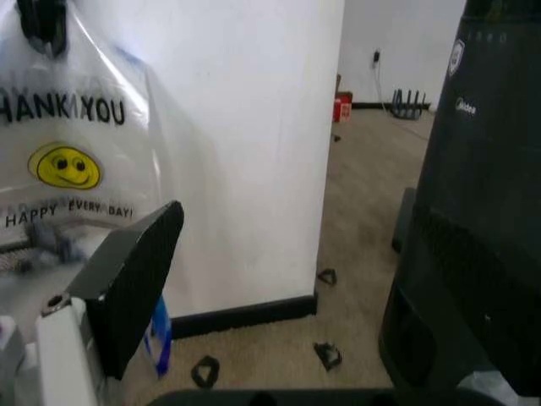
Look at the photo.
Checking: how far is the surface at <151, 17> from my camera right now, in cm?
46.7 cm
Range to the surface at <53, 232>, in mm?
495 mm
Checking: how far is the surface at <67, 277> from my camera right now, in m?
0.515 m
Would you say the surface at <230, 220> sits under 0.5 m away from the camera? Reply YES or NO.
NO
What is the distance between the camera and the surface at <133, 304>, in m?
0.082 m
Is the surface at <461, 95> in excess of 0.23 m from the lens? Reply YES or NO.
YES
